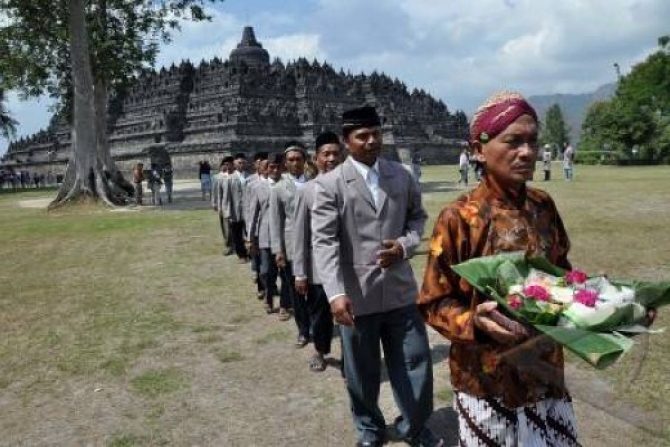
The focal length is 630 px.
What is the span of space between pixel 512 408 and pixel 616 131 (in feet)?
161

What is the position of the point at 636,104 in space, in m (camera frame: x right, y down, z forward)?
(22.69, -8.96, 47.44)

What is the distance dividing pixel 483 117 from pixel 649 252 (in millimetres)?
8297

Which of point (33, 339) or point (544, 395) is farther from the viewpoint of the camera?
point (33, 339)

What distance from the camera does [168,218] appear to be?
17781 mm

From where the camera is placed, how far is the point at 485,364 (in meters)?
2.26

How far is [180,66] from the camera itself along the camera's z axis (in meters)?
50.6

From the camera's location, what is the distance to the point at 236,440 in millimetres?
4105

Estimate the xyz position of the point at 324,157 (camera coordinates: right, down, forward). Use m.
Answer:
(-0.08, -0.51, 4.94)

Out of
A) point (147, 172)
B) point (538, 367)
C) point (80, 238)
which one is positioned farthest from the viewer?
point (147, 172)

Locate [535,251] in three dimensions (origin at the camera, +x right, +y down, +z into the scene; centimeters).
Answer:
(70, 10, 221)

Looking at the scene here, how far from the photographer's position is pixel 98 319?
7.36 metres

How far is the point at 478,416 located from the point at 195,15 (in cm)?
2382

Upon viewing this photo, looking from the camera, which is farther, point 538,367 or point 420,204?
point 420,204

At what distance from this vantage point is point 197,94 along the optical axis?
46531mm

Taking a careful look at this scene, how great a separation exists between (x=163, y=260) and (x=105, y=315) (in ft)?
12.2

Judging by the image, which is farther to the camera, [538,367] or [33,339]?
[33,339]

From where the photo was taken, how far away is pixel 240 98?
4203cm

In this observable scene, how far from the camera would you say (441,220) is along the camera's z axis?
230 cm

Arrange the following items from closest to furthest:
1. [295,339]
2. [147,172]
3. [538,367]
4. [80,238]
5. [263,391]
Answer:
[538,367] < [263,391] < [295,339] < [80,238] < [147,172]

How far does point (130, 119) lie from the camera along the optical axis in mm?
50406

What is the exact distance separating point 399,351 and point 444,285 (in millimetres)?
1543

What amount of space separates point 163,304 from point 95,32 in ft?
68.4
